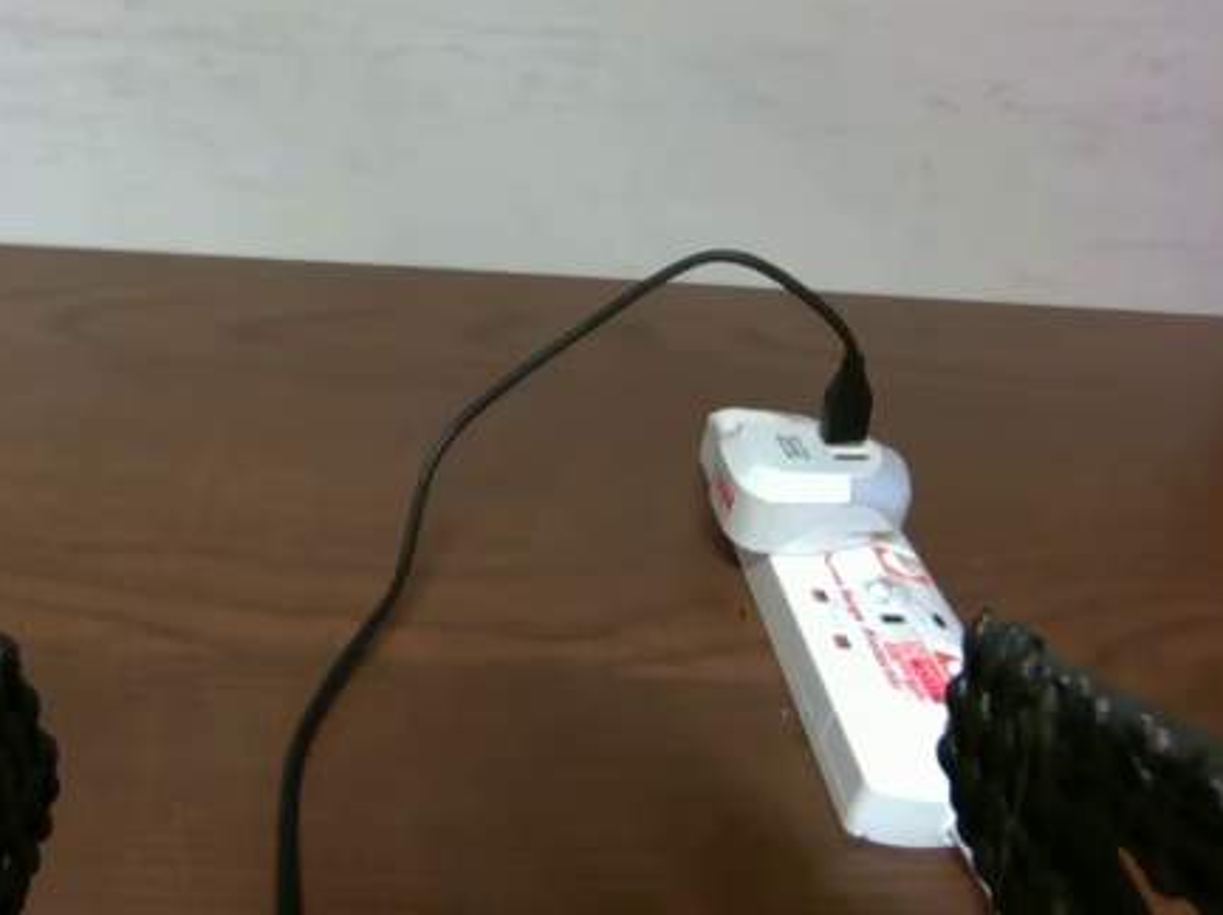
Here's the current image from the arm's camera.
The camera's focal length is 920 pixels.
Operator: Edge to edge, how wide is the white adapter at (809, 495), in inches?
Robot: 2.4 inches.
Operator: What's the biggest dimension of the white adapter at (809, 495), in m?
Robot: 0.150 metres.
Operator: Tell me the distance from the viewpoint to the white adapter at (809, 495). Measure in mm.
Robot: 330 millimetres.
